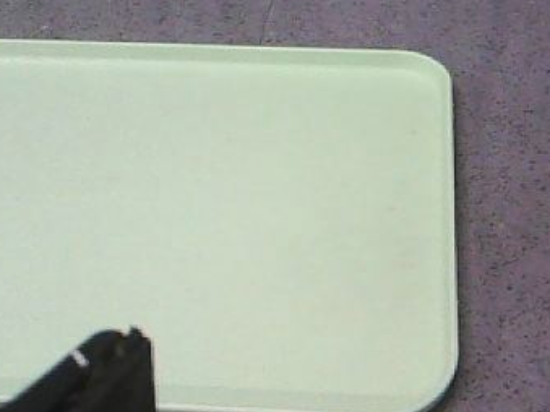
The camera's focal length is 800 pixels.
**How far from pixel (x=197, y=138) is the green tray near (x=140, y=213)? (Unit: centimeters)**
6.3 cm

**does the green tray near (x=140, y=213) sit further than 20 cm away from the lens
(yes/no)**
yes

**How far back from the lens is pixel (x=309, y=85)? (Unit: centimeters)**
49.8 cm

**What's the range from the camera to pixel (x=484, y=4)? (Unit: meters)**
0.560 m

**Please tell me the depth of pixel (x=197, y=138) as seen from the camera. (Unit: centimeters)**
46.6 cm

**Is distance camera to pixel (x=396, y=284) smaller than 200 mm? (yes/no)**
no

